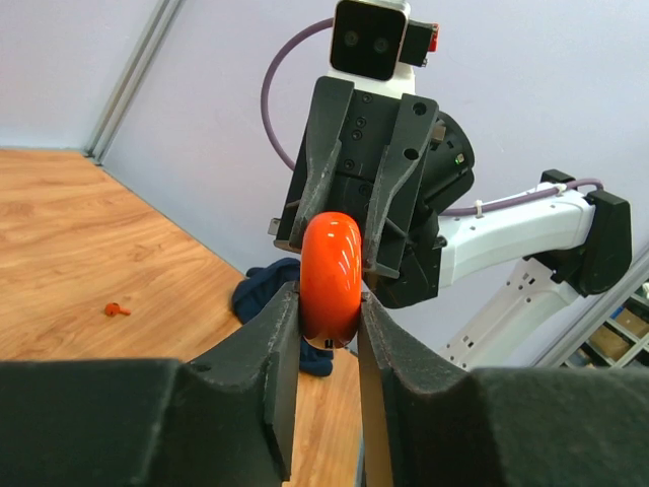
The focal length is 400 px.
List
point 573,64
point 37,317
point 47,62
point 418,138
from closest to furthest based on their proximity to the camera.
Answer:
point 418,138 → point 37,317 → point 47,62 → point 573,64

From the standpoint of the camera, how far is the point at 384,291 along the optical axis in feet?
1.08

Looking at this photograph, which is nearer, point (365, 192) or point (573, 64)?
point (365, 192)

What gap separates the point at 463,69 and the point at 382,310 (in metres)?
0.72

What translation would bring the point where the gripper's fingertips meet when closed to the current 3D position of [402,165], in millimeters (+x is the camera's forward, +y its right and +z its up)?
(44, 36, 58)

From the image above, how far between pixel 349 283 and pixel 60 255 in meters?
0.52

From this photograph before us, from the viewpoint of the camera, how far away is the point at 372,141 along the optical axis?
0.742 feet

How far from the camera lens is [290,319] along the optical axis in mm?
111

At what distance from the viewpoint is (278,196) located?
82.5 centimetres

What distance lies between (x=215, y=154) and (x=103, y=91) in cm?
24.4

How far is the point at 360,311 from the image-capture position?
0.13m

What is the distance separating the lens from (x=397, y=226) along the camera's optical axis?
213mm

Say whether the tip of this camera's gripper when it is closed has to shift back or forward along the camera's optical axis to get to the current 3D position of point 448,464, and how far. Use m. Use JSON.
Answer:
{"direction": "back", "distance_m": 0.105}

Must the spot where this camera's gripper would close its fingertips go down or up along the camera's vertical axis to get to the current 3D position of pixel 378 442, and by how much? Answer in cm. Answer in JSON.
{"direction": "down", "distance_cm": 1.9}

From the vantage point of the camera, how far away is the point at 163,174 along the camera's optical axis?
852 millimetres

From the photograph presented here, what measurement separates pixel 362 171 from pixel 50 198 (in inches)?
22.50

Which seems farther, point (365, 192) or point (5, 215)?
point (5, 215)

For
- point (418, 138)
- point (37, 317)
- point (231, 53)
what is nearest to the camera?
point (418, 138)

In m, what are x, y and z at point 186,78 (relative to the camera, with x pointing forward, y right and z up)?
(0.802, -0.295, 0.343)

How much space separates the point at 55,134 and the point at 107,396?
89.7 cm

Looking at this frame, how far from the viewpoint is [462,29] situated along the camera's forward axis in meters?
0.70

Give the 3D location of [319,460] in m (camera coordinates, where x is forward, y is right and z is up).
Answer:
(0.480, -0.013, -0.260)

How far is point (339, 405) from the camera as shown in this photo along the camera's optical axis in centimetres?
60.3

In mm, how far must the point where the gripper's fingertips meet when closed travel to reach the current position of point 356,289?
26

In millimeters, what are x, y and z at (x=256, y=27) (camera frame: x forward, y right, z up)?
(761, -145, 424)

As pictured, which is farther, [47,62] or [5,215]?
[47,62]

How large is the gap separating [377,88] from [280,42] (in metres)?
0.61
